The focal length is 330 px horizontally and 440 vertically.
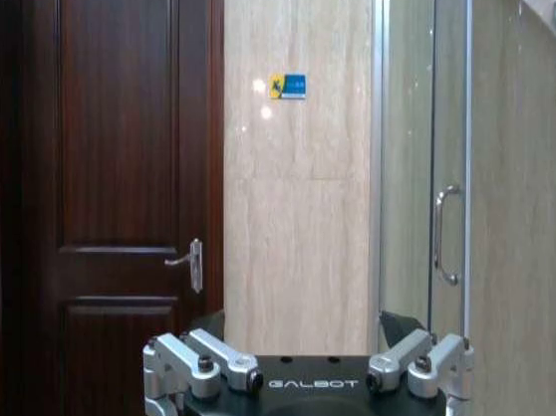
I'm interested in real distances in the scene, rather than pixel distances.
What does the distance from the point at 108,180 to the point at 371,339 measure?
1.060m

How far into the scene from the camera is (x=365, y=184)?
1.146 metres

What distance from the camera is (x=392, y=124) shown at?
3.630ft

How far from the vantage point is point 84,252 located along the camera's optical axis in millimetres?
1226

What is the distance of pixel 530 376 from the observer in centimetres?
118.7

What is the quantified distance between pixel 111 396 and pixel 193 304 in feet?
1.363

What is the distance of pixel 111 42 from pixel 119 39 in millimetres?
31

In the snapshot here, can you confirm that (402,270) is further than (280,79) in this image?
No

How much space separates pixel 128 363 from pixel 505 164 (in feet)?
4.998

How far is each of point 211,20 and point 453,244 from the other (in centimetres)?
91.8

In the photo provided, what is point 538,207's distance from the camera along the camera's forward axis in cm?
117.8

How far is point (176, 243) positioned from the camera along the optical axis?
1.231 m

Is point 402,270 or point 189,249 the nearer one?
point 402,270

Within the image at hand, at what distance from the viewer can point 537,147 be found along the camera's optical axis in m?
1.173

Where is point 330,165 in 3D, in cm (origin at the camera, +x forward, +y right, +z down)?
(114.3, 18.7, -11.3)

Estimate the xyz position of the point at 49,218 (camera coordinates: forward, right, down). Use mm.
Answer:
(1220, -848, 29)

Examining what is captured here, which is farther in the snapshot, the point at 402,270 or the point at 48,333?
the point at 48,333

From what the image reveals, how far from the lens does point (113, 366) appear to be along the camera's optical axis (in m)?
1.237

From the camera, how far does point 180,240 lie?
4.039 ft

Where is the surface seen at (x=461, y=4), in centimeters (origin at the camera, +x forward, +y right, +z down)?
(68.4, 39.6, -32.9)

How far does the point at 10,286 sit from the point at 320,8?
131.7 cm
